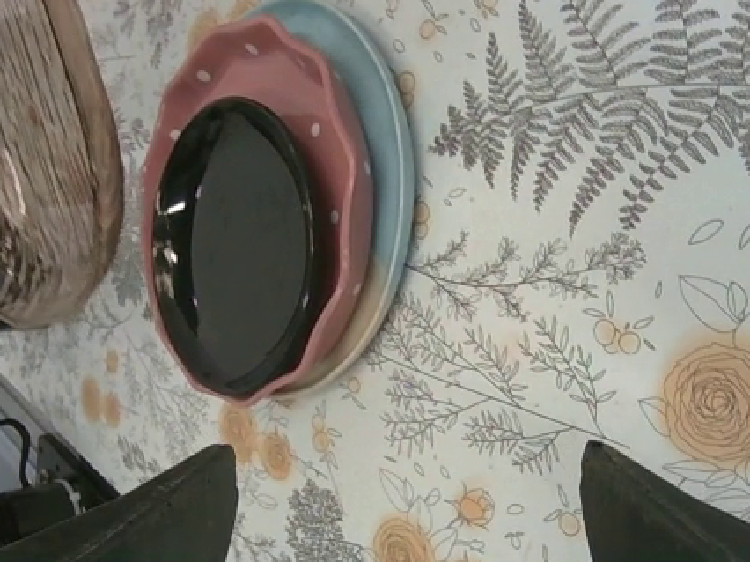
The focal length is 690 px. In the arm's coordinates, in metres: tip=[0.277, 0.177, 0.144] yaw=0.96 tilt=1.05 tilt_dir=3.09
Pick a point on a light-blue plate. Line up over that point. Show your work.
Light-blue plate: at (310, 20)
Where the gripper would land: (660, 411)
Gap right in the picture ≈ -0.167 m
Gap up in the picture ≈ 0.179 m
Picture right, in the arm's axes = (cos(yaw), sin(yaw)) = (cos(0.96), sin(0.96)) = (0.574, 0.819)
Picture up, in the arm's axes = (-sin(yaw), cos(yaw)) = (-0.819, 0.574)
Move = gap right · picture right + gap up · picture up = -0.167 · (0.574, 0.819) + 0.179 · (-0.819, 0.574) = (-0.242, -0.034) m
Goal = tip + move = (0.277, 0.177) + (-0.242, -0.034) = (0.035, 0.143) m
Length of the move = √((-0.242)² + (-0.034)²) = 0.244 m
Already lined up (within 0.02 m)? 0.244 ≥ 0.02, so no
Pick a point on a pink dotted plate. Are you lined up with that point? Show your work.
Pink dotted plate: at (250, 59)
Where the gripper would land: (660, 411)
Gap right in the picture ≈ -0.208 m
Gap up in the picture ≈ 0.169 m
Picture right, in the arm's axes = (cos(yaw), sin(yaw)) = (cos(0.96), sin(0.96)) = (0.574, 0.819)
Picture up, in the arm's axes = (-sin(yaw), cos(yaw)) = (-0.819, 0.574)
Move = gap right · picture right + gap up · picture up = -0.208 · (0.574, 0.819) + 0.169 · (-0.819, 0.574) = (-0.258, -0.073) m
Goal = tip + move = (0.277, 0.177) + (-0.258, -0.073) = (0.019, 0.104) m
Length of the move = √((-0.258)² + (-0.073)²) = 0.268 m
Lined up (within 0.02 m)? 0.268 ≥ 0.02, so no
